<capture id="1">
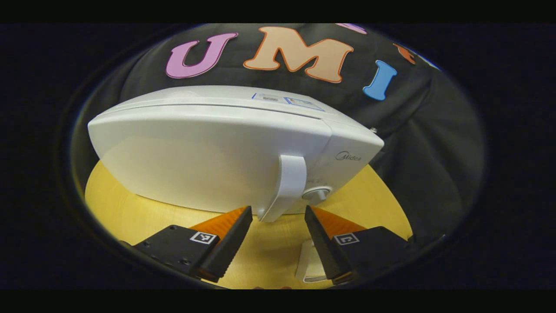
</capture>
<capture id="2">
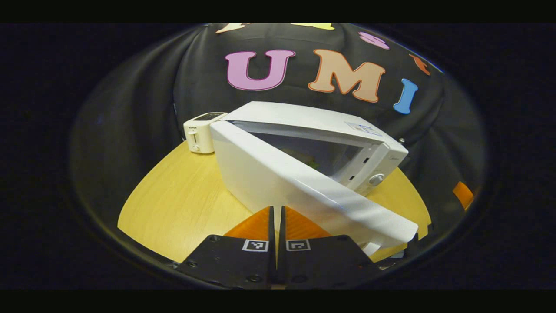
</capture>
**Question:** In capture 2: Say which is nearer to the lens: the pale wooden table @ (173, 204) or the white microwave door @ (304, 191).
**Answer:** the white microwave door

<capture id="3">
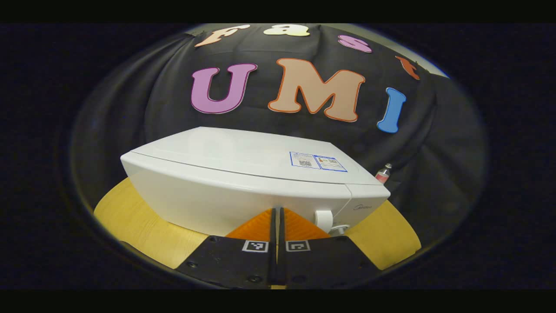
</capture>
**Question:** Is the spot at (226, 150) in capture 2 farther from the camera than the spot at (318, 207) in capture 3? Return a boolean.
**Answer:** true

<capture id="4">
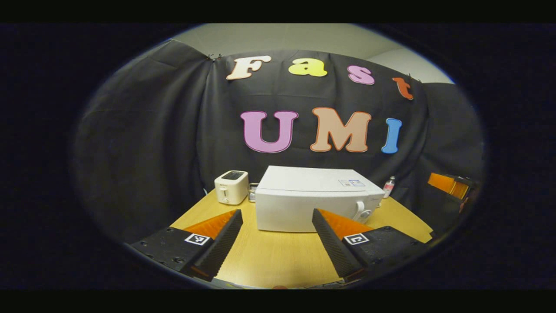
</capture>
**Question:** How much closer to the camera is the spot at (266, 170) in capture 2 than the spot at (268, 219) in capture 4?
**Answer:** 0.238 m

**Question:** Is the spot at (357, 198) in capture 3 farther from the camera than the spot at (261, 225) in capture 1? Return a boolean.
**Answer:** false

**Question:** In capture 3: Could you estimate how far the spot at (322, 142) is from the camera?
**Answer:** roughly 0.363 m

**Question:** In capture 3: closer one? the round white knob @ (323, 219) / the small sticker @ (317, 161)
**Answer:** the round white knob

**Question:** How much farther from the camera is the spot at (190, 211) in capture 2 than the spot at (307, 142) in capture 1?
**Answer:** 0.157 m

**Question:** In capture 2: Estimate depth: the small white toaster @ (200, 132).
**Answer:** roughly 0.431 m

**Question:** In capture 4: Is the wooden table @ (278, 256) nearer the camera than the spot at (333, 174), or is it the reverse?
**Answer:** the wooden table @ (278, 256)

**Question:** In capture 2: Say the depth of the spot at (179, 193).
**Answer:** roughly 0.317 m

